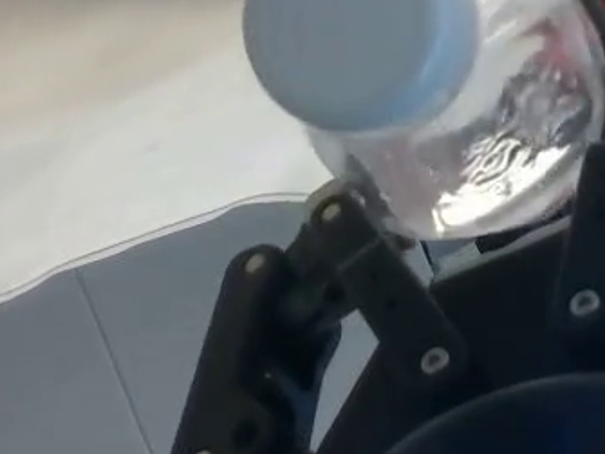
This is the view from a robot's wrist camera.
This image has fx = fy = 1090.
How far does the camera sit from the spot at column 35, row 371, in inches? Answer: 45.0
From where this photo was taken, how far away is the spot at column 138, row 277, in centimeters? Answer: 119.2
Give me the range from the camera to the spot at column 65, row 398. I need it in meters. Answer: 1.141
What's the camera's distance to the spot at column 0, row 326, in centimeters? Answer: 114.9
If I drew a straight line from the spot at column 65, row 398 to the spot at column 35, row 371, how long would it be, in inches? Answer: 1.7
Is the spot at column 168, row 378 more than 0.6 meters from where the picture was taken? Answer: Yes
